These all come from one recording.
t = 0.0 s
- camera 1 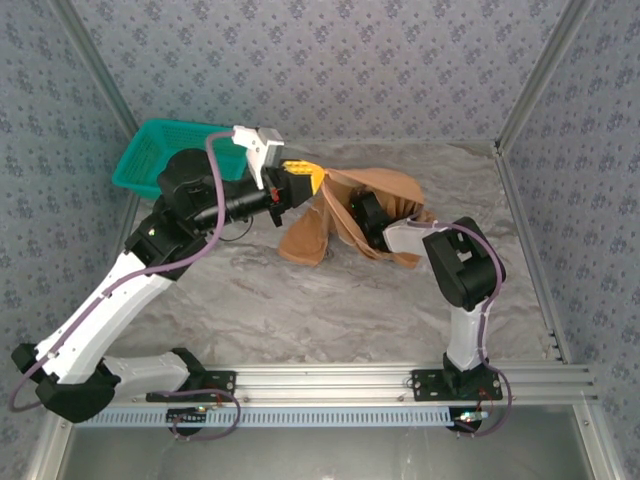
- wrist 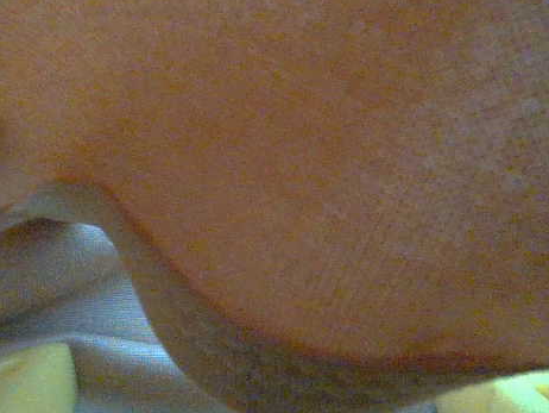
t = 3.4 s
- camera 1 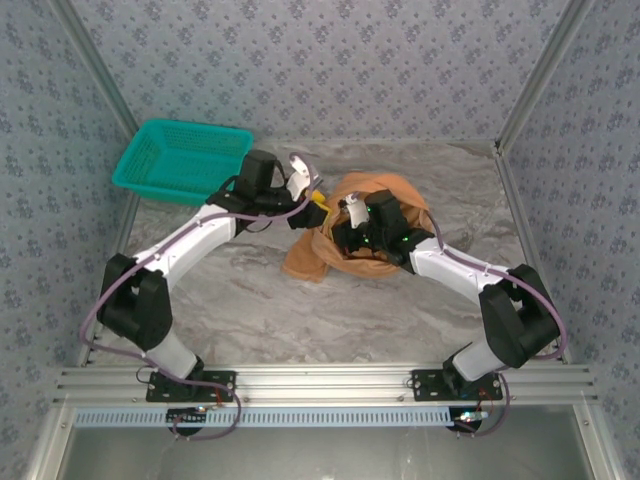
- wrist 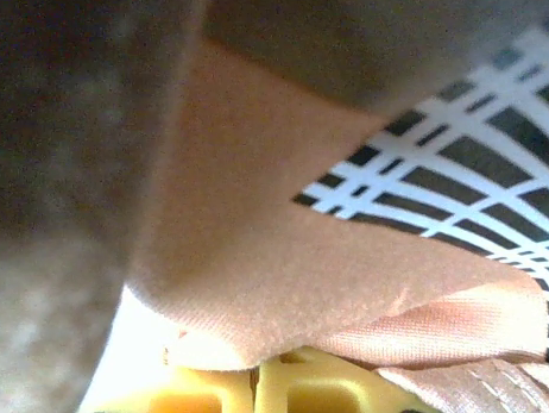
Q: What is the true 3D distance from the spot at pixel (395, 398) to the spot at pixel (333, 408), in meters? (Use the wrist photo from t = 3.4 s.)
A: 0.011
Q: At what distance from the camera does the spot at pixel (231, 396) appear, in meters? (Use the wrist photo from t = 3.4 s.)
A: 0.070
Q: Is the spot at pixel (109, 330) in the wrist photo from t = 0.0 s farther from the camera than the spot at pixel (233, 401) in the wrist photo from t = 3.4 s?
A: yes
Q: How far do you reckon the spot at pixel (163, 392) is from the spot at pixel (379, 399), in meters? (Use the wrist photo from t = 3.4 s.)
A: 0.032
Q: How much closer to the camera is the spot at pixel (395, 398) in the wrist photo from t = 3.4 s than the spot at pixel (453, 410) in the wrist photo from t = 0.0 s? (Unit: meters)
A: 0.021
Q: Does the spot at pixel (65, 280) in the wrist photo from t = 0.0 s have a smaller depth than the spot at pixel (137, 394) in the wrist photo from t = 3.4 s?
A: no
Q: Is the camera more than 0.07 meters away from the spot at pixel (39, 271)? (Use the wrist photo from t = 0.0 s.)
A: yes
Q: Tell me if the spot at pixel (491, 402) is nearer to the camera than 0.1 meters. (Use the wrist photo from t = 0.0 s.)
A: yes
